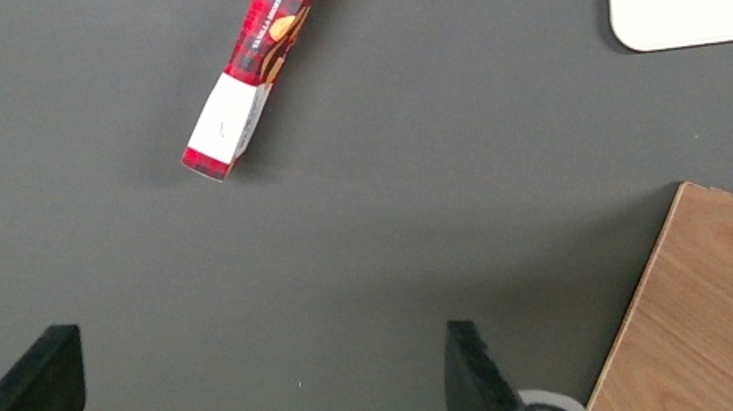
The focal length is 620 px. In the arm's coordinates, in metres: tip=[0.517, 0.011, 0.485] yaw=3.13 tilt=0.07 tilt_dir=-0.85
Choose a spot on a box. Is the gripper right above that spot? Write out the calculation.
Box: pixel (256, 59)
Going straight down, the gripper lands at: (312, 126)
Gap right in the picture ~ -0.044 m
Gap up in the picture ~ 0.069 m
Picture right, in the arm's axes = (cos(yaw), sin(yaw)) = (cos(3.13), sin(3.13)) = (-1.000, 0.012)
Picture up, in the arm's axes = (-sin(yaw), cos(yaw)) = (-0.012, -1.000)
Move = gap right * picture right + gap up * picture up = -0.044 * (-1.000, 0.012) + 0.069 * (-0.012, -1.000) = (0.043, -0.070) m
Target = tip + move = (0.517, 0.011) + (0.043, -0.070) = (0.560, -0.059) m
Length of the move = sqrt(0.043**2 + (-0.070)**2) = 0.082 m
Lined up (within 0.02 m)? 0.082 >= 0.02, so no
